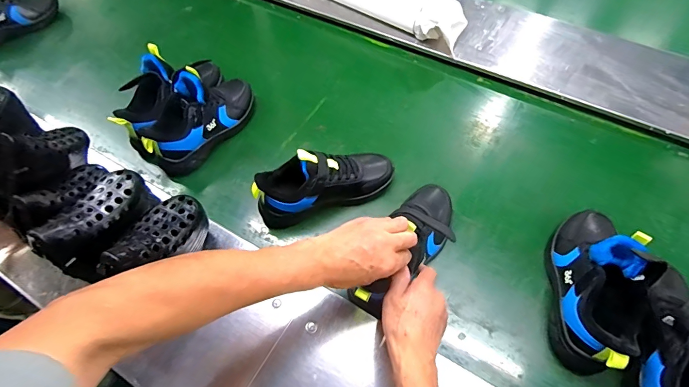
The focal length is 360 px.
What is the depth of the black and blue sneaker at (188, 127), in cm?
66.2
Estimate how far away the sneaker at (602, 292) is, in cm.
50.1
